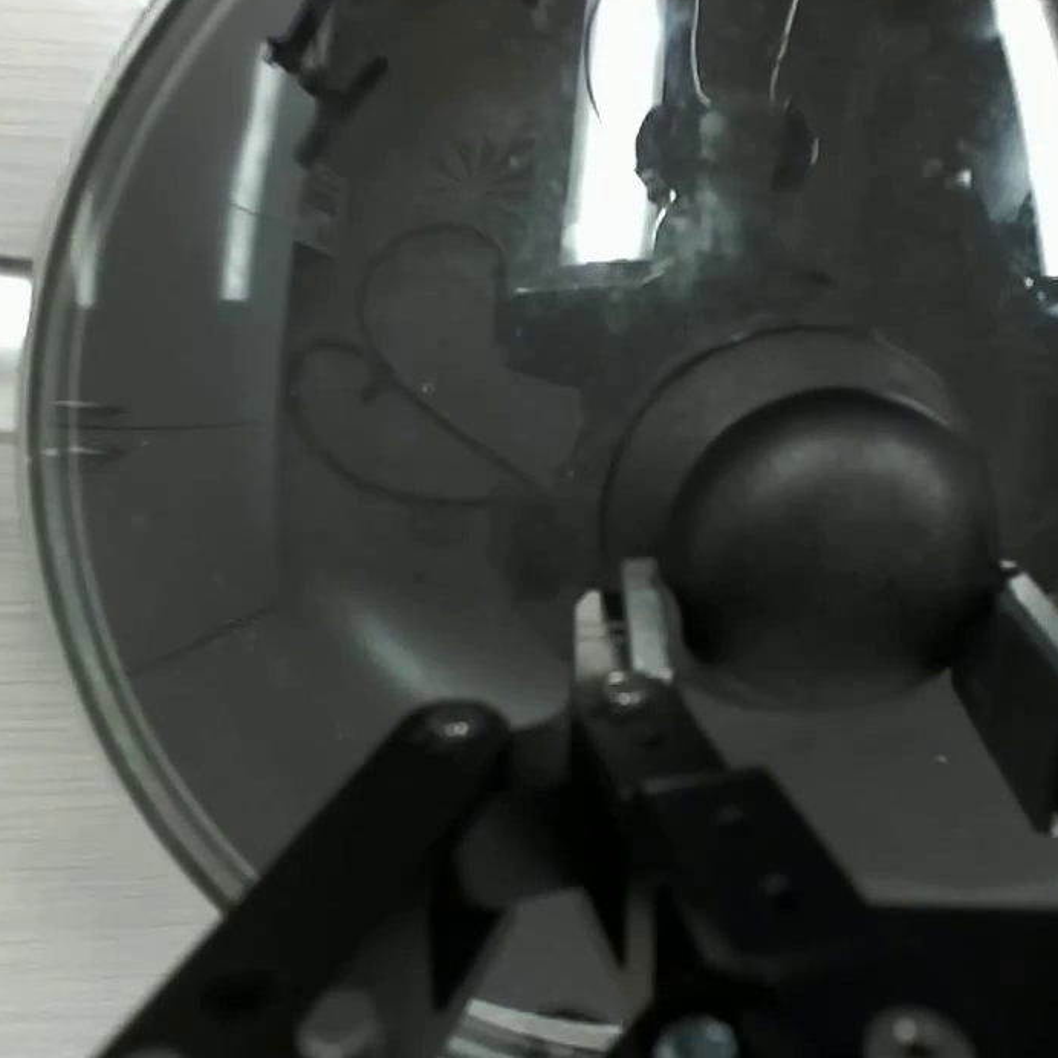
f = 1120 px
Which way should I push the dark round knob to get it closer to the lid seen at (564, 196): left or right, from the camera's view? left
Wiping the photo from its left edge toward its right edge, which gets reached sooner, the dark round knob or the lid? the lid
